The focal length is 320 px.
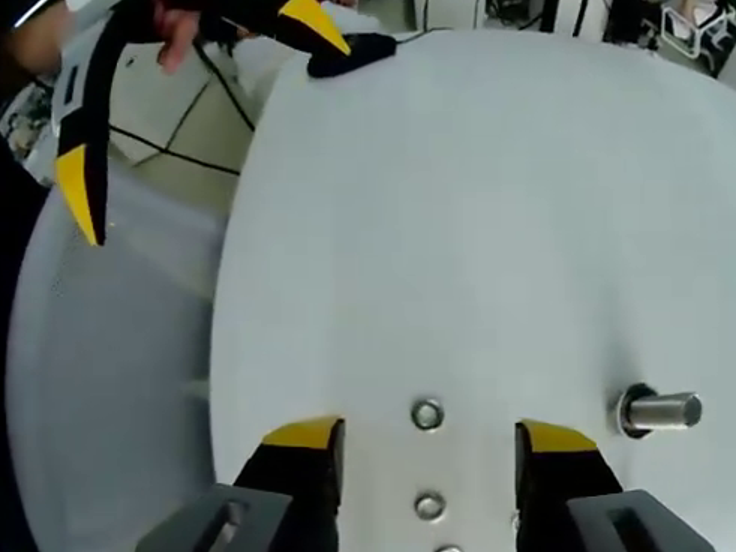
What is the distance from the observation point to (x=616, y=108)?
222 mm

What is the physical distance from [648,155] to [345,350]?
314mm

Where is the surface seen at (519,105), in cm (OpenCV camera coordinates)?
(13.4, -16.1, 24.1)

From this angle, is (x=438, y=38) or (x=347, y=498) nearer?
(x=347, y=498)

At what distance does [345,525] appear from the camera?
14.9 centimetres

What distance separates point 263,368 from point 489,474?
15.5 cm

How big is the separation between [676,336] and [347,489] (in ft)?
0.795

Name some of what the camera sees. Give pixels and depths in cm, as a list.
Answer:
- bolt (658, 410): 9.5 cm

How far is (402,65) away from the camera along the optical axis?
296 millimetres

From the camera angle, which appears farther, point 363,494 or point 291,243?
point 291,243

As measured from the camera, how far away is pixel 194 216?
0.245 m

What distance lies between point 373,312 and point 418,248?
2.02 inches

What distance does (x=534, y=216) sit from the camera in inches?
7.73

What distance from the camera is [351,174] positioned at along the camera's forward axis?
24.3cm

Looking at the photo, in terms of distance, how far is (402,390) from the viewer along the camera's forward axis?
0.571ft

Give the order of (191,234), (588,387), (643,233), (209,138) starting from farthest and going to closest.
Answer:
(209,138)
(191,234)
(643,233)
(588,387)

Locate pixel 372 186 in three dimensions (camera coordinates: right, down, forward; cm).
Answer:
(0.2, -6.7, 23.4)

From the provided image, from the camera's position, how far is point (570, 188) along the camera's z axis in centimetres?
19.9
